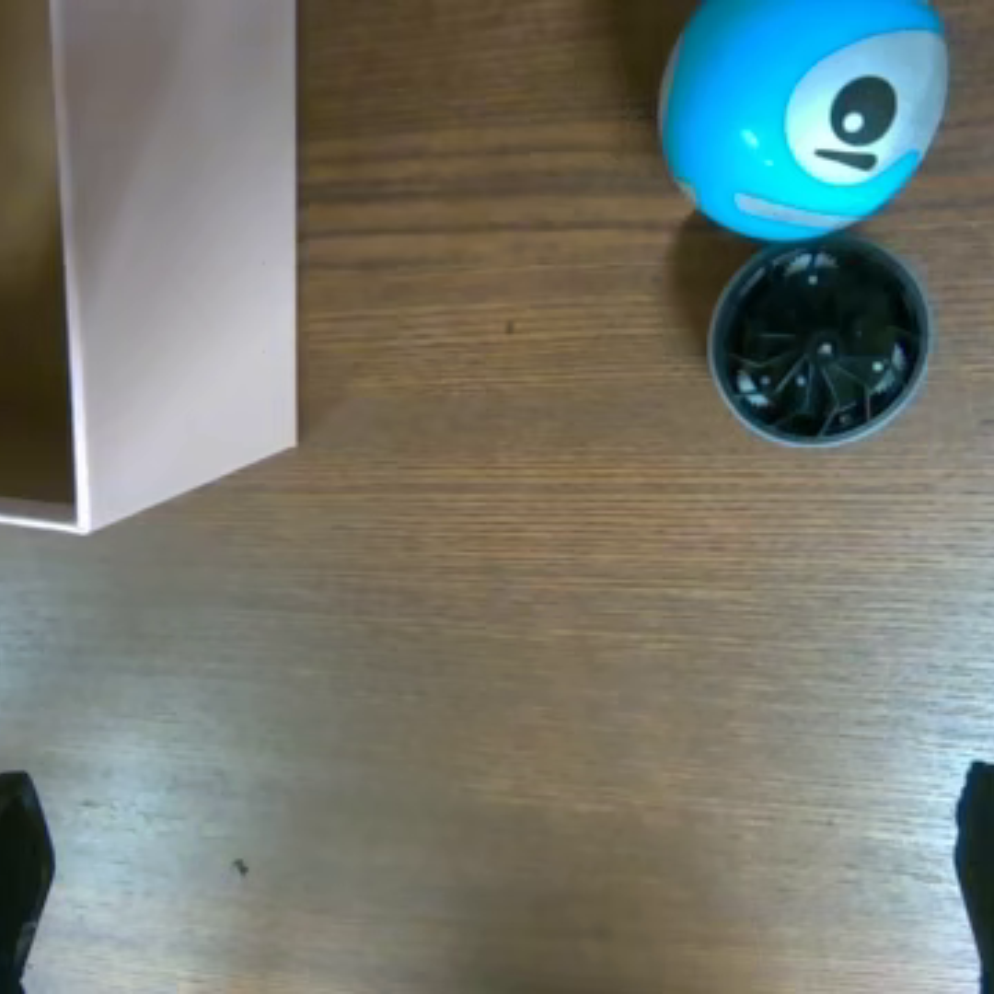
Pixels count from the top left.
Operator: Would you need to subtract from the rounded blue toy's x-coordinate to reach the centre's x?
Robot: yes
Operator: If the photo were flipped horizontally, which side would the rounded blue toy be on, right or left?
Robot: left
